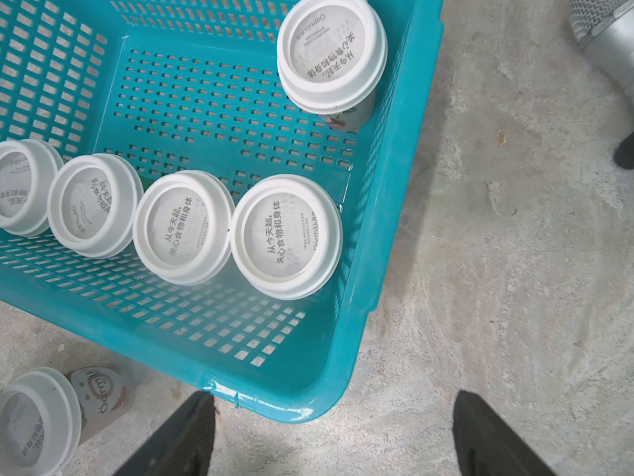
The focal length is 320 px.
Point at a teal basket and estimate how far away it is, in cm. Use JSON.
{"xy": [110, 33], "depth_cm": 32.9}
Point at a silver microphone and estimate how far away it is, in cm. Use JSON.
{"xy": [625, 25], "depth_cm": 20.1}
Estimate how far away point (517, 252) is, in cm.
23.9
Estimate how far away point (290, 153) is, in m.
0.29
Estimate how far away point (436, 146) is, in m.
0.26
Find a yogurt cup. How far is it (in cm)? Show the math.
Pixel: (333, 45)
Opposite edges: (276, 42), (383, 70)
Apparent size = √((383 − 276)² + (70 − 42)²) = 111 px
Actual size ≈ 7.1 cm
Depth = focal length × actual size / apparent size = 320 × 7.1 / 111 = 20.5 cm
